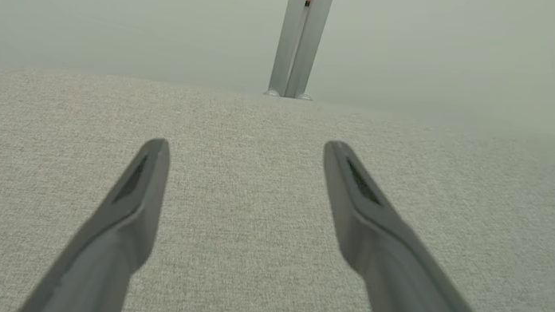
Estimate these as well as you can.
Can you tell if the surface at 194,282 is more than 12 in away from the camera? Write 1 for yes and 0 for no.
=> 0
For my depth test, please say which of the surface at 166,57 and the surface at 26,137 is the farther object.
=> The surface at 166,57
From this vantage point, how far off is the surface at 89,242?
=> 2.8 in
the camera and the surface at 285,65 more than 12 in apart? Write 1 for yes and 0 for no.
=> 1
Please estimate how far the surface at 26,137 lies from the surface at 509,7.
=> 32.9 in
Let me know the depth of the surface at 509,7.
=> 30.0 in
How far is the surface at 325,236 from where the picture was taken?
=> 10.8 in
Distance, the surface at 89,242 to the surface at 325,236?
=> 8.6 in
